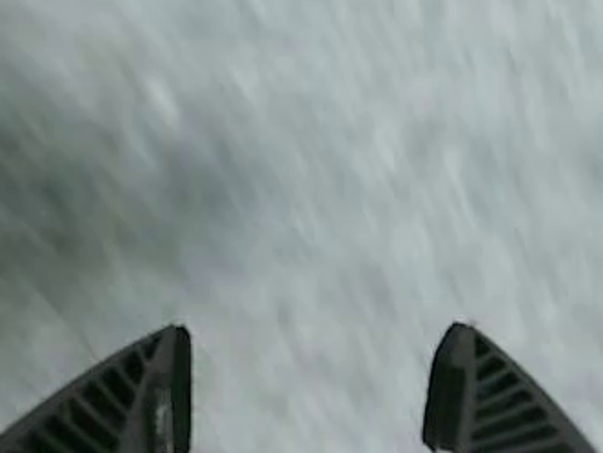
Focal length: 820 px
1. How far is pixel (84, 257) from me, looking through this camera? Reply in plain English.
In this image, the depth of pixel (84, 257) is roughly 19 cm.
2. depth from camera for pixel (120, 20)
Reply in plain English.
The z-distance from the camera to pixel (120, 20) is 20 cm.
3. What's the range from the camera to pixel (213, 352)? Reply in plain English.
The image puts pixel (213, 352) at a depth of 19 cm.
